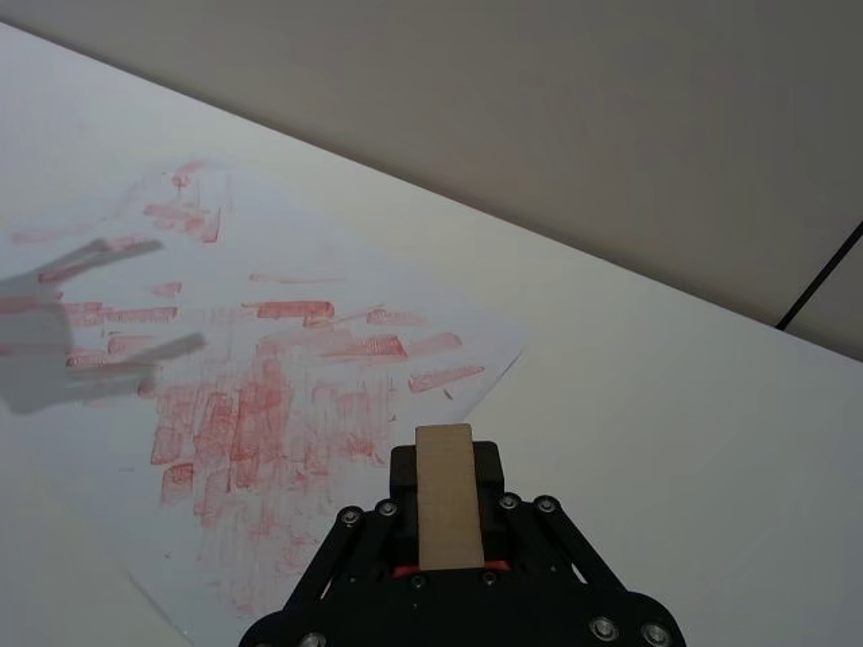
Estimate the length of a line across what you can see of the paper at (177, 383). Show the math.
Real size ≈ 21.2 cm
Opposite edges: (68, 496), (332, 224)
Size in pixels = √((332 - 68)² + (496 - 224)²) = 379 px
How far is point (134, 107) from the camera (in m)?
0.439
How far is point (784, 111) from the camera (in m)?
0.276
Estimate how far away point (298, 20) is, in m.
0.380
